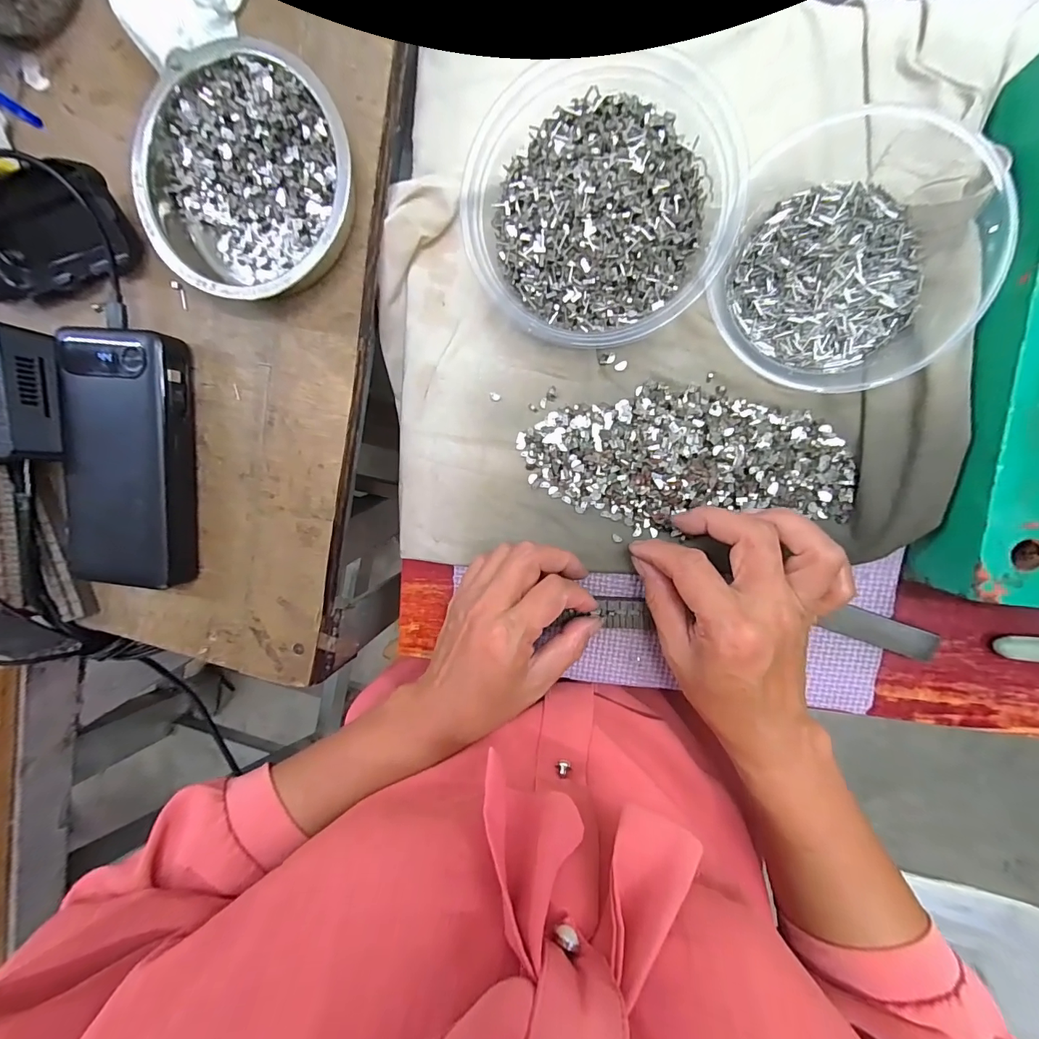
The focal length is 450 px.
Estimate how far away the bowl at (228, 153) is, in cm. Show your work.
Edge pixels: (244, 37), (244, 302)
Physical span: about 14.5 cm
Span in the image = 302 - 37 = 265 px
Depth = focal length * physical span / span in the image = 450 * 14.5 / 265 = 24.6 cm
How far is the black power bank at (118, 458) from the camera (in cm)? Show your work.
Edge pixels: (122, 329), (136, 587)
Physical span: about 16.0 cm
Span in the image = sqrt((136 - 122)^2 + (587 - 329)^2) = 258 px
Depth = focal length * physical span / span in the image = 450 * 16.0 / 258 = 27.9 cm
